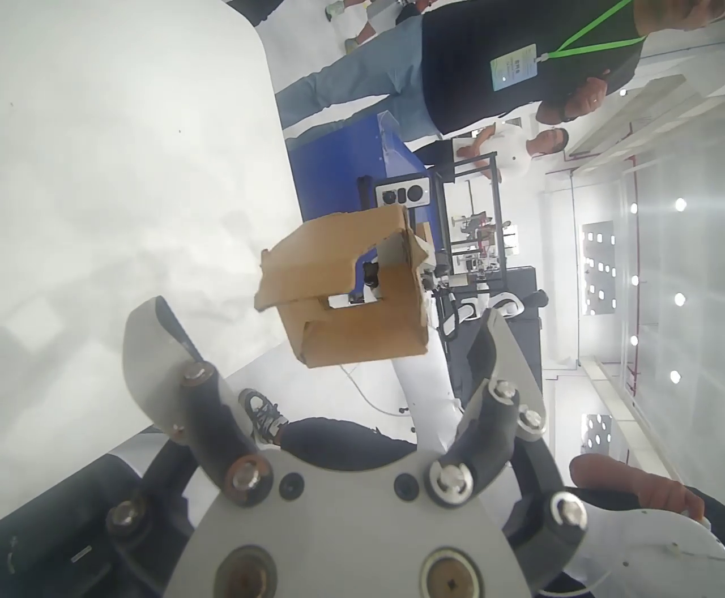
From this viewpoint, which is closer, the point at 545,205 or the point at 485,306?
the point at 485,306

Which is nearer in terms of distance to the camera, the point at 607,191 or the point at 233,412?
the point at 233,412

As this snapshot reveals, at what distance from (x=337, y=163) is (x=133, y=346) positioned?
67.8 centimetres

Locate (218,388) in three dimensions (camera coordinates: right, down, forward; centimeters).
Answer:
(-3.8, 2.6, 7.6)

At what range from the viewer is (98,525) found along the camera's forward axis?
1.679ft

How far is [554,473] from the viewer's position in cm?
7.1

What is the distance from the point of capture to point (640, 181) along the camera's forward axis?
482.6cm

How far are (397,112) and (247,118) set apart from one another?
78.2 cm

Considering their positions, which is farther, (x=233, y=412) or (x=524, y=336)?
(x=524, y=336)

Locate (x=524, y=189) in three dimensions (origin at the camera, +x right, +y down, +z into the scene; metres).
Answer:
(3.853, -2.426, 5.886)

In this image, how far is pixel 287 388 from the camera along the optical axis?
1.449 metres

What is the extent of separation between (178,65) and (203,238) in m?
0.243

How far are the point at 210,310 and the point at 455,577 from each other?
388 millimetres

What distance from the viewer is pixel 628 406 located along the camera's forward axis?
4744 mm

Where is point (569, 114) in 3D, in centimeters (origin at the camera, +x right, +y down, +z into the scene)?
(73.5, -62.2, 85.2)

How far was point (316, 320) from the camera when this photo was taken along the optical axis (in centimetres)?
16.5

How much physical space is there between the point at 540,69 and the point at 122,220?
113.0 centimetres

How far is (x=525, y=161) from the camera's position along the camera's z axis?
218.9cm

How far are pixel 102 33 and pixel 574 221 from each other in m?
7.489

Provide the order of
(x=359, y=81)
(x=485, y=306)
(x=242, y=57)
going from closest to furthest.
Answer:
1. (x=242, y=57)
2. (x=359, y=81)
3. (x=485, y=306)

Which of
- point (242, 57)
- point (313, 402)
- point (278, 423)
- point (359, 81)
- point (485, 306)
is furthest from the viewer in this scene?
point (485, 306)

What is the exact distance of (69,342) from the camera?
23.5cm

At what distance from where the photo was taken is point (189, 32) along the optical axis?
361mm
